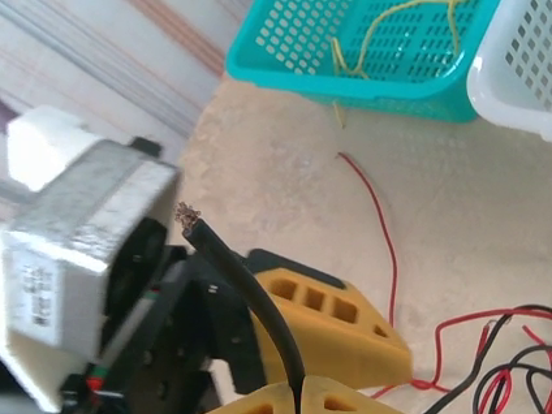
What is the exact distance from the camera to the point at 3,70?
59.6cm

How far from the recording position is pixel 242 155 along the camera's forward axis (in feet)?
2.013

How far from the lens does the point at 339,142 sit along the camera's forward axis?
20.63 inches

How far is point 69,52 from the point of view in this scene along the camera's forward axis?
2.095 ft

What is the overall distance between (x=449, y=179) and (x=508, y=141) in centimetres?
5.5

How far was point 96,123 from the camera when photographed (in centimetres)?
68.1

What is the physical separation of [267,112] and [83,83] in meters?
0.239

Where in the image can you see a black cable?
(261, 302)

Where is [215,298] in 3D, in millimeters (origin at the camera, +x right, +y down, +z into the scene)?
(-22, 33, 184)

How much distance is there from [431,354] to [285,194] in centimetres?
23.1

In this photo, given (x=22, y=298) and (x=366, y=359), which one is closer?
(x=22, y=298)

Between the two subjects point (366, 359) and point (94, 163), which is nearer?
point (94, 163)

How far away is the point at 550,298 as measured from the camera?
345 millimetres

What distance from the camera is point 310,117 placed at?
56.6cm

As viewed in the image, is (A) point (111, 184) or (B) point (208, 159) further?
(B) point (208, 159)

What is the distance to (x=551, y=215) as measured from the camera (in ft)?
1.199

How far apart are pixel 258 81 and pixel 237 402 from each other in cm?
41.6

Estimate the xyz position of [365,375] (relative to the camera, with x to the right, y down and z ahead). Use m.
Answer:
(0.033, 0.062, 0.185)
